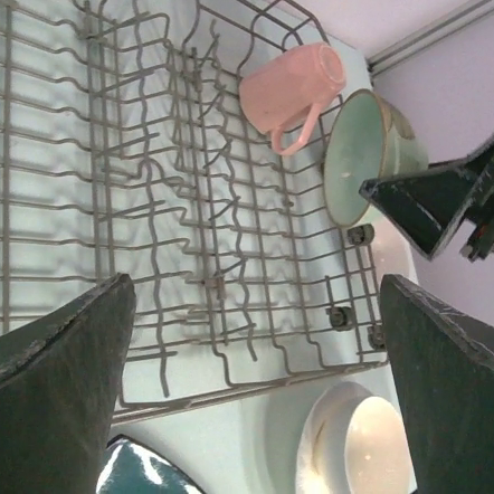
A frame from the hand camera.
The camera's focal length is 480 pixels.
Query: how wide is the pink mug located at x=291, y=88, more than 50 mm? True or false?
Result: true
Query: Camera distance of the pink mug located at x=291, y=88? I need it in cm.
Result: 54.1 cm
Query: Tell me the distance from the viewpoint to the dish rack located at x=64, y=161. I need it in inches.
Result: 15.9 in
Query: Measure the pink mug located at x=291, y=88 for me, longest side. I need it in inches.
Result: 4.8 in
